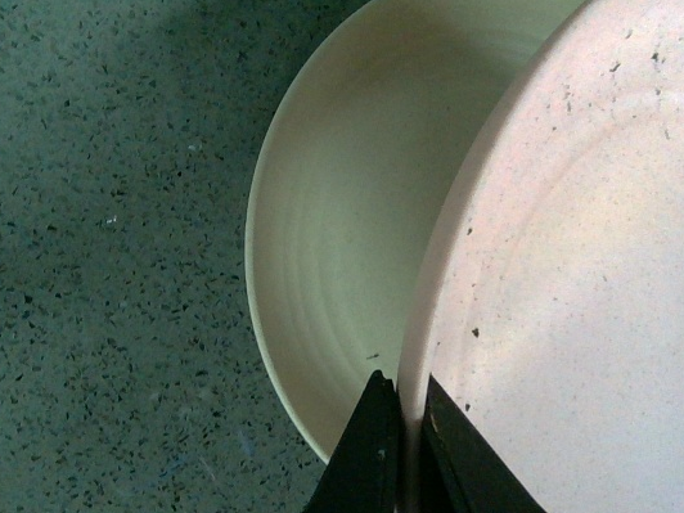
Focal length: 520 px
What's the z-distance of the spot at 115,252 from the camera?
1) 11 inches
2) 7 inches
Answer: 2
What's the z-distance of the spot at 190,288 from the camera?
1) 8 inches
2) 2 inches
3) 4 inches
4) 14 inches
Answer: 1
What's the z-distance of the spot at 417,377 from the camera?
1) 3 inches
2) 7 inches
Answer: 1
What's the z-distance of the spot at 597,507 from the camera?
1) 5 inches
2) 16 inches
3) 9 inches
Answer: 1
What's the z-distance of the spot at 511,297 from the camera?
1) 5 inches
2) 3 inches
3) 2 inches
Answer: 1
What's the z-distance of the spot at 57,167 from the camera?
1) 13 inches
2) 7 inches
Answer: 2
